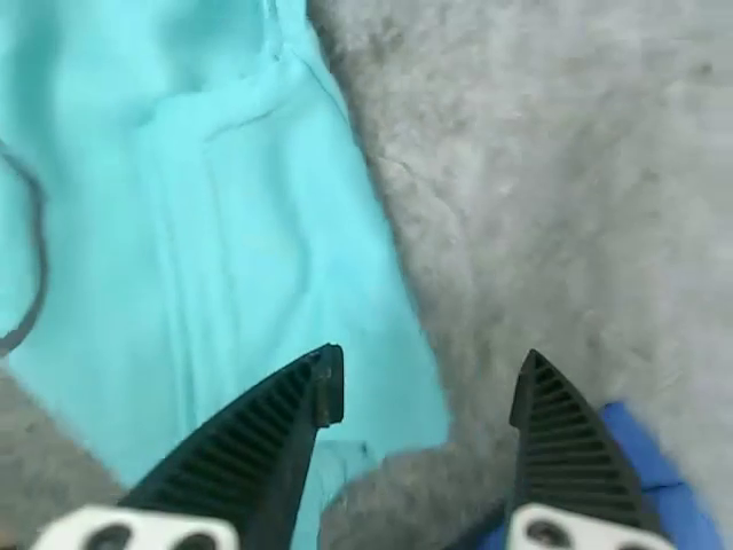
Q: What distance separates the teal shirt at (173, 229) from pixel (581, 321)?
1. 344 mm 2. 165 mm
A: 2
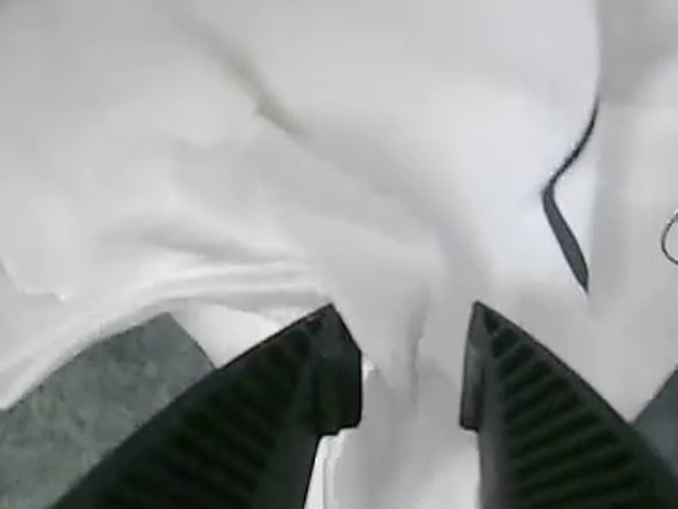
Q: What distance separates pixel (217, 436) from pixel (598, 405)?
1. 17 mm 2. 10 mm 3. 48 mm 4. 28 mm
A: 3
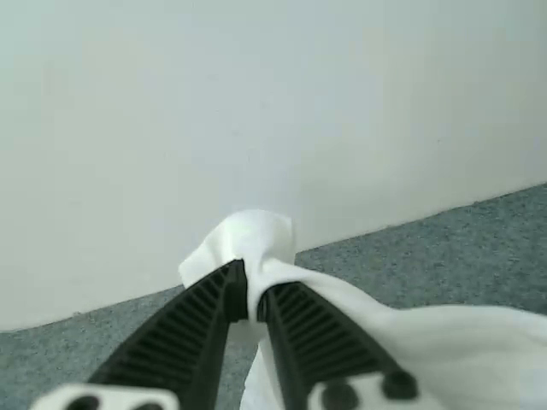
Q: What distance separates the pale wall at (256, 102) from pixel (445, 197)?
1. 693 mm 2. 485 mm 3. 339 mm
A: 3
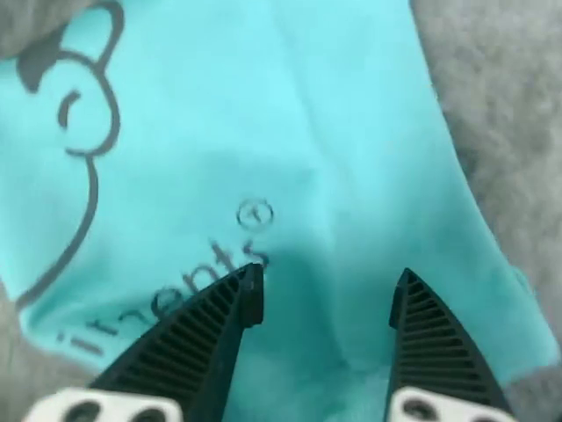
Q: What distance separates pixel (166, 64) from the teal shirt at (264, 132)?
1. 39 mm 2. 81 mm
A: 1
